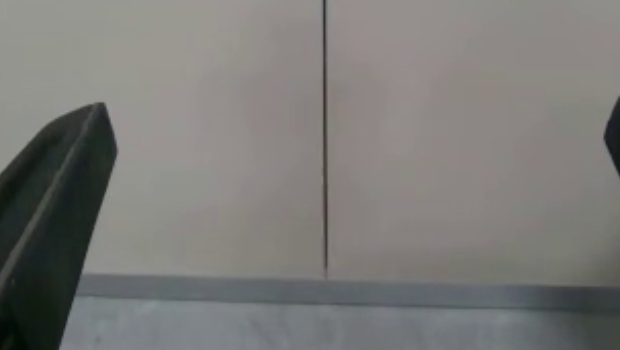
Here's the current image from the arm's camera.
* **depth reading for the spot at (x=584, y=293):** 86.9 cm
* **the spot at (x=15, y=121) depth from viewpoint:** 66.7 cm
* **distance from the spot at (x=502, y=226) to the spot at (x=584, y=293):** 22.1 cm
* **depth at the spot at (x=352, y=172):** 69.5 cm
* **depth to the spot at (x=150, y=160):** 69.4 cm
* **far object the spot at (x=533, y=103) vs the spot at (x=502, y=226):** the spot at (x=502, y=226)
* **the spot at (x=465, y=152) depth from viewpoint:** 67.0 cm
